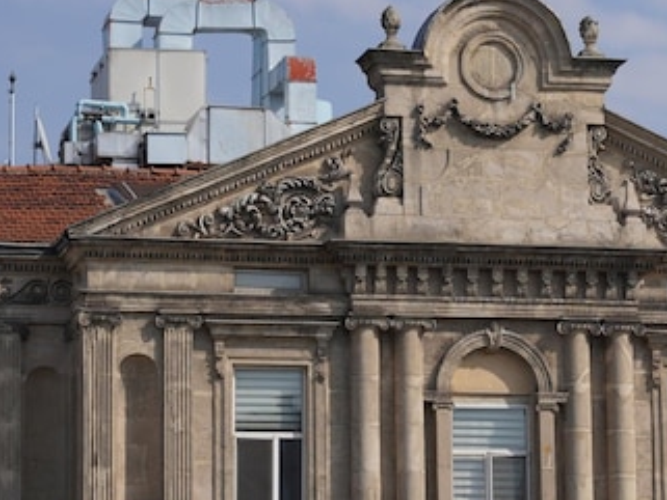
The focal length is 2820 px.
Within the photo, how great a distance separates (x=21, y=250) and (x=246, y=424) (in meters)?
4.50

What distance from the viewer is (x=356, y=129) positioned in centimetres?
4427

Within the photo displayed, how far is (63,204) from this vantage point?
46.7 m

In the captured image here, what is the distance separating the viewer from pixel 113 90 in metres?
60.0

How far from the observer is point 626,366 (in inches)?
1743

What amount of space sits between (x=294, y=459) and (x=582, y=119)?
717 centimetres

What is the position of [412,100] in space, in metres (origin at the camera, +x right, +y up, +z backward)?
(1.25, 2.36, -44.49)

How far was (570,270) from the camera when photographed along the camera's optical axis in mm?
44360

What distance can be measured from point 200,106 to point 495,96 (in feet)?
53.2

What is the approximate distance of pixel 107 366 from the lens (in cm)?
4307

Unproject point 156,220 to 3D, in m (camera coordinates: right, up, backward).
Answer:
(-2.72, 0.45, -43.58)

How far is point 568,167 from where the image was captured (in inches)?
1763

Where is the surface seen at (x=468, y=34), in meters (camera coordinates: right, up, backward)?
(2.15, 3.44, -44.88)

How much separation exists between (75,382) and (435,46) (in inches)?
306

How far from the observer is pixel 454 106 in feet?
146

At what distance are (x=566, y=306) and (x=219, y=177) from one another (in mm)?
5842

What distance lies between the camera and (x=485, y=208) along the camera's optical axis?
146 feet

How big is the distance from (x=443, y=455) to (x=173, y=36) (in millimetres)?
20323
